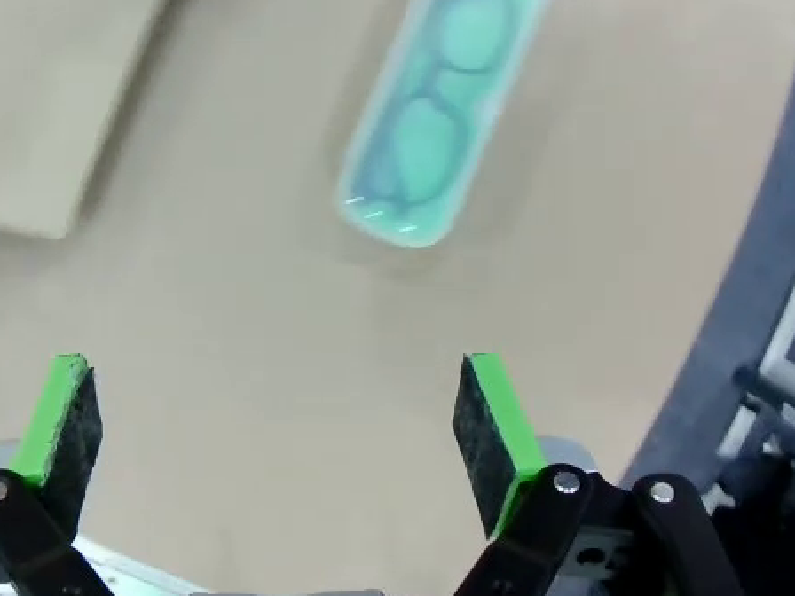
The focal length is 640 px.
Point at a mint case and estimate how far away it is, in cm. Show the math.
Location: (442, 91)
Edges: (383, 65), (499, 114)
Span in pixels = √((499 - 383)² + (114 - 65)²) = 126 px
Real span ≈ 6.5 cm
Depth = focal length · real span / span in pixels = 640 · 6.5 / 126 = 33.0 cm
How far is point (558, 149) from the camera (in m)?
0.331
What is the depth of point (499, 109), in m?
0.329
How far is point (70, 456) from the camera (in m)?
0.108
